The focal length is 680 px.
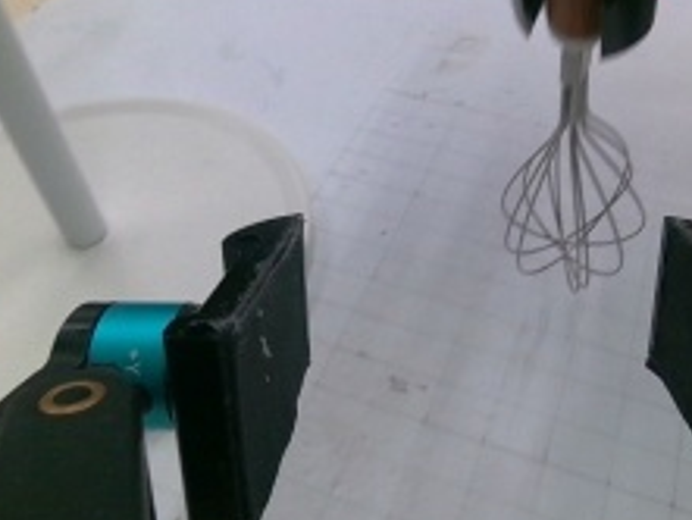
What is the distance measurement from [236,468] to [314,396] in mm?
203

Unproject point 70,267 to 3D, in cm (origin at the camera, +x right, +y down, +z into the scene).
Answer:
(-12.2, 0.3, 31.8)

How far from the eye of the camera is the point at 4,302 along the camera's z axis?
0.308 metres

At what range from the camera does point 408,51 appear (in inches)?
17.00

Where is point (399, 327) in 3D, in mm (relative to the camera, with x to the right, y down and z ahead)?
(24, 29, 297)

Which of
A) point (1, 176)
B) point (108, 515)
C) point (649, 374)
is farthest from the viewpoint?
point (1, 176)

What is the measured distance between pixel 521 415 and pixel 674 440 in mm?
60

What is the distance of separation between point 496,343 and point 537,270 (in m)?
0.046

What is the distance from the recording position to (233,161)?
35.7cm

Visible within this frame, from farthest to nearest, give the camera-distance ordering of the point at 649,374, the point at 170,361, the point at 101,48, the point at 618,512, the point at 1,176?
the point at 101,48
the point at 1,176
the point at 649,374
the point at 618,512
the point at 170,361

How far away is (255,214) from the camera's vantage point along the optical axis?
332 millimetres

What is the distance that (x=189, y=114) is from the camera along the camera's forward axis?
0.383 metres

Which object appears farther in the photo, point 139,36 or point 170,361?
point 139,36

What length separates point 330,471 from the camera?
10.20 inches

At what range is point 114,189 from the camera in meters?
0.348

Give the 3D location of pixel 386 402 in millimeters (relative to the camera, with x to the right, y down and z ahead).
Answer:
(17, 57, 275)

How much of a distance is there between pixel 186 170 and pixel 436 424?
0.182 metres

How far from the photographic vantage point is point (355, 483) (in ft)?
0.836

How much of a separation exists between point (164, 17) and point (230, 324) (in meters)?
0.444

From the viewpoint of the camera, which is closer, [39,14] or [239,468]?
[239,468]

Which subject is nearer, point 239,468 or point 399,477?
point 239,468

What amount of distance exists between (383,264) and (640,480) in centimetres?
14.3

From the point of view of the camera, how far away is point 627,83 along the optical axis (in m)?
0.400
